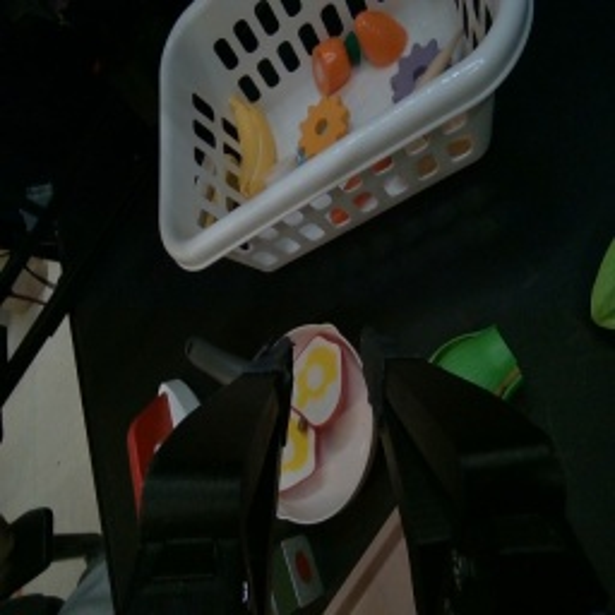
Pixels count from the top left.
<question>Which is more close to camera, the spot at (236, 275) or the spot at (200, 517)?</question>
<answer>spot at (200, 517)</answer>
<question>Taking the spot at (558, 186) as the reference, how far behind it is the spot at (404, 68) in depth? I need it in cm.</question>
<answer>9.3</answer>
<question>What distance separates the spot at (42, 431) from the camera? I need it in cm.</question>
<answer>191.9</answer>
